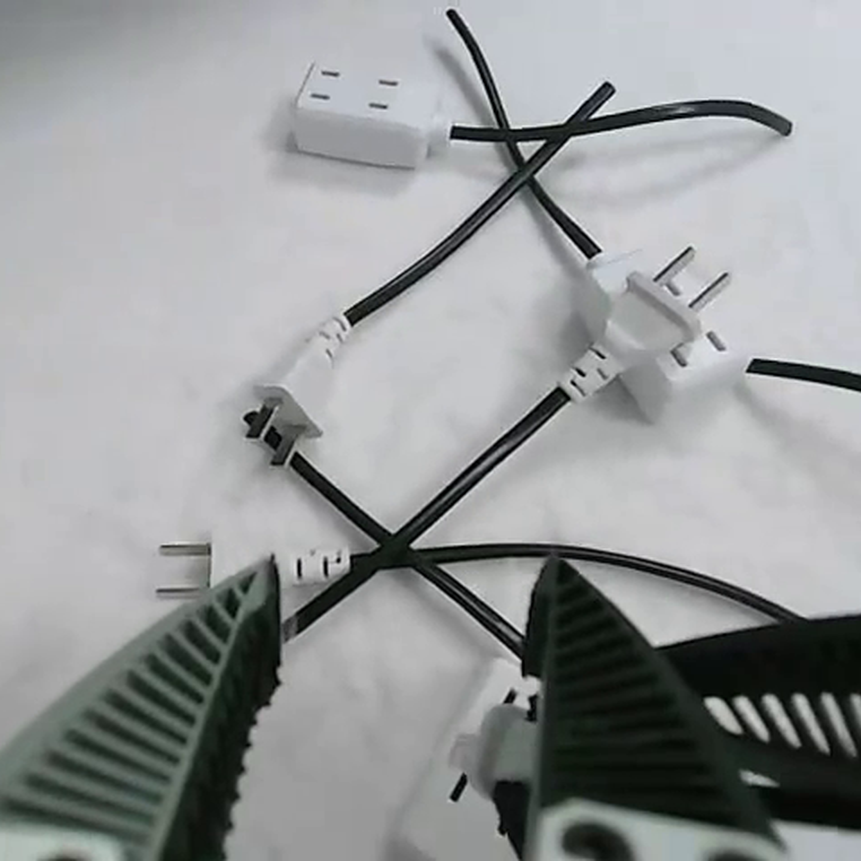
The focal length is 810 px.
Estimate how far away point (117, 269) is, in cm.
29.2
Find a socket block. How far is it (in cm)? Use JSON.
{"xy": [696, 375], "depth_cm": 23.1}
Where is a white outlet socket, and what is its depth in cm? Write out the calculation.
Pixel: (366, 112)
Edge pixels: (293, 106), (449, 133)
Apparent size = sqrt((449 - 293)^2 + (133 - 106)^2) = 158 px
Real size: about 5.8 cm
Distance from the camera = focal length * real size / apparent size = 810 * 5.8 / 158 = 29.7 cm
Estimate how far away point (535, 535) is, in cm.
23.2
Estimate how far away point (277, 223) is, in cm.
29.6
